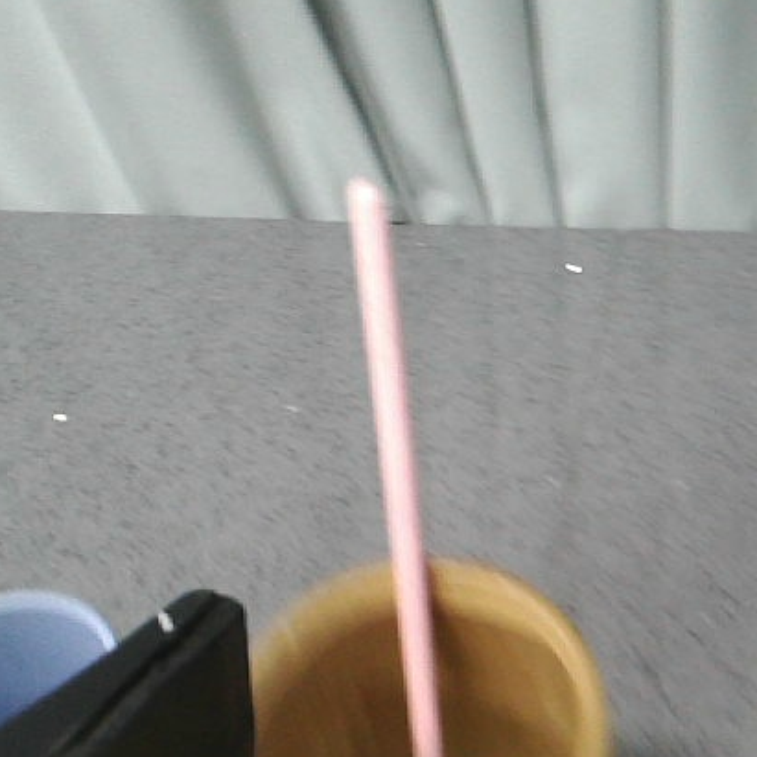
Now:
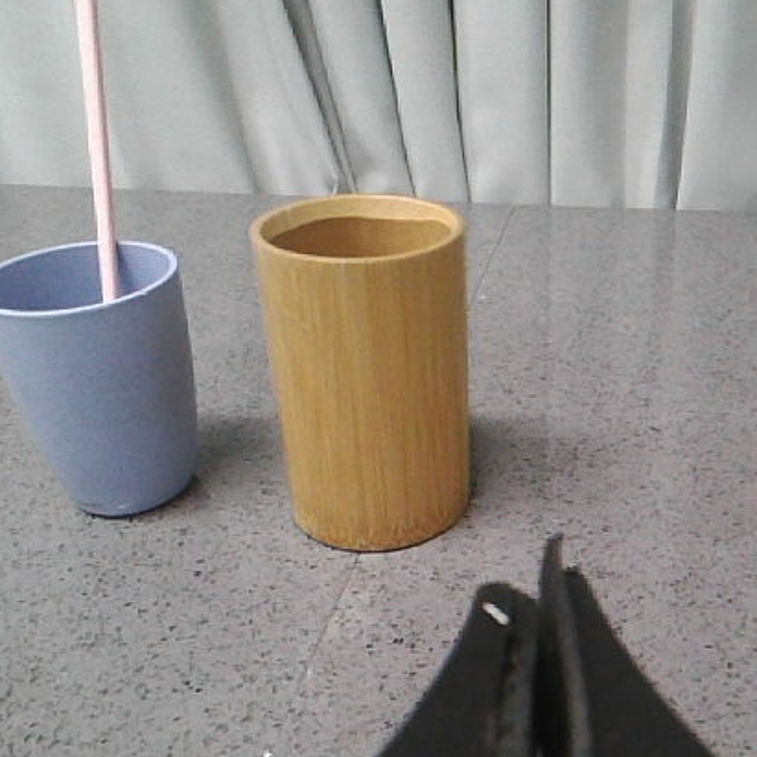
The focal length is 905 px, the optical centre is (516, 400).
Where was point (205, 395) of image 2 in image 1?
hidden
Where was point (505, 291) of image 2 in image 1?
[618, 417]
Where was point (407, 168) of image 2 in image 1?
[478, 187]
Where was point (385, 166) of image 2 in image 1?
[449, 186]
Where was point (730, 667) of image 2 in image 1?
out of view
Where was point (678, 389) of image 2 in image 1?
out of view
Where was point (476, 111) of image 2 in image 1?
[567, 116]
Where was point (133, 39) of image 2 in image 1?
[118, 36]
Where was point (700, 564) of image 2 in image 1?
out of view
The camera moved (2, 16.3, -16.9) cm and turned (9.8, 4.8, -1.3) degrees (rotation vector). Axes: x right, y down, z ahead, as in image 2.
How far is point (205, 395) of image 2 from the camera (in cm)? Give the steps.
Match in image 1: hidden, so can't triangulate
Estimated depth ≈ 50.2 cm
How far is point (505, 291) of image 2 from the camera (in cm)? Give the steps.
Match in image 1: (618, 417)
Lens distortion: small
Without the rotation = (618, 417) rotated by (-9.8, -4.8, 1.3) degrees = (541, 575)
Disparity in y = 575 − 291 = 284 px
Pixels from centre = 575 − 400 = 175 px
Depth = (focal length × move down − pixels from centre × move ahead) ÷ disparity = (905 × 16.3 − 175 × (-16.9)) ÷ 284 = (14751.5 − (-2957.5)) ÷ 284 = 17709 ÷ 284 = 62.4 cm
